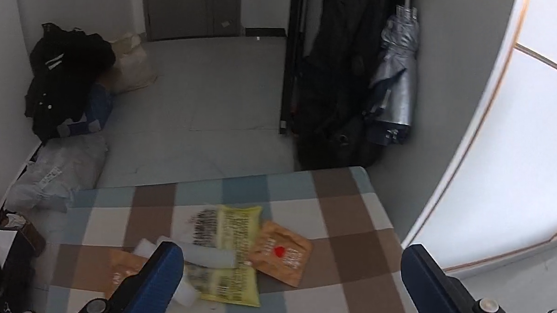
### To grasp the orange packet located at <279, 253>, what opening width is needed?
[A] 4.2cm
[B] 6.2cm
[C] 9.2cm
B

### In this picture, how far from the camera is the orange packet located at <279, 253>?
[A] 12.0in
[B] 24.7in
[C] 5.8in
A

